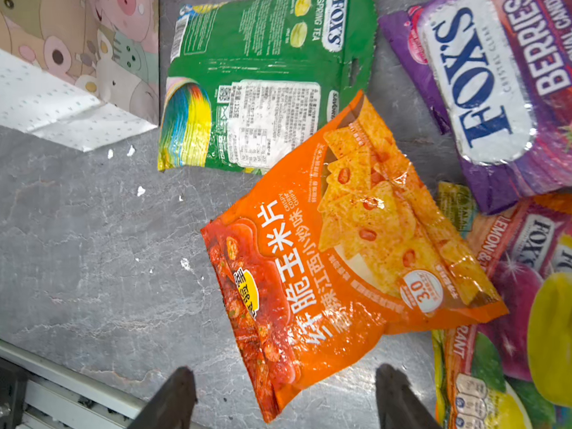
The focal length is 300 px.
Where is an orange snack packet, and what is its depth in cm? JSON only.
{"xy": [344, 262], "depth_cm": 16.9}
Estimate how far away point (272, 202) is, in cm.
20.2
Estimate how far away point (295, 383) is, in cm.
17.3
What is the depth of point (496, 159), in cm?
14.8
